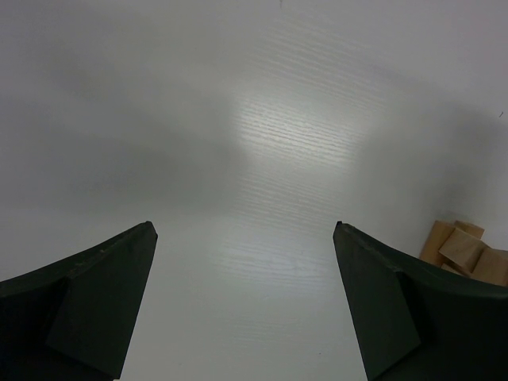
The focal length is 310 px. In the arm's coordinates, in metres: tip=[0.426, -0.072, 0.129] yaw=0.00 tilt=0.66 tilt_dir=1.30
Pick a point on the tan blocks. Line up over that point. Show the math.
Tan blocks: pixel (464, 250)
Where the gripper would land: (218, 180)
Offset right in the picture ~ 0.226 m
Offset up in the picture ~ -0.072 m
Picture right, in the arm's axes = (cos(yaw), sin(yaw)) = (cos(0.00), sin(0.00)) = (1.000, 0.000)
Picture up, in the arm's axes = (-sin(yaw), cos(yaw)) = (0.000, 1.000)
Move = offset right * picture right + offset up * picture up = 0.226 * (1.000, 0.000) + (-0.072) * (0.000, 1.000) = (0.226, -0.072) m
Target = tip + move = (0.426, -0.072) + (0.226, -0.072) = (0.652, -0.144) m
Length of the move = sqrt(0.226**2 + (-0.072)**2) = 0.237 m
Lined up before the move (within 0.02 m)? 0.237 >= 0.02, so no
